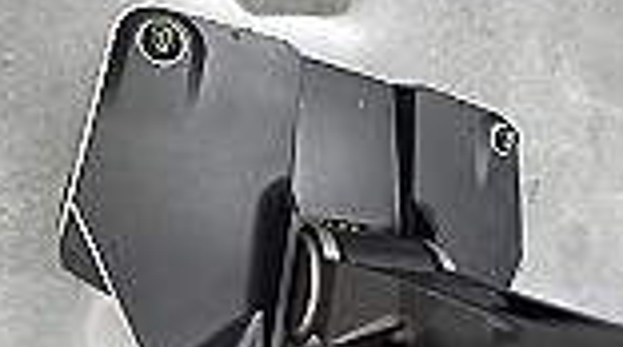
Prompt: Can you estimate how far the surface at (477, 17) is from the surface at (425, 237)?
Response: About 30.3 in, straight-line.

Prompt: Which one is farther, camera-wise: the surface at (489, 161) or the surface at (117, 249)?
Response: The surface at (489, 161) lies farther out.

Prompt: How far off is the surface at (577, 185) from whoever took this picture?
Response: Depth: 45.5 in.

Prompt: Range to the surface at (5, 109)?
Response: I'd say 23.5 in.

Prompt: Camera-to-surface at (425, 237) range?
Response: Its depth is about 20.9 in.

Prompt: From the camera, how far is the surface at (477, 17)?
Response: About 39.5 in.

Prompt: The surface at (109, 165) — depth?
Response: The depth is 14.9 in.

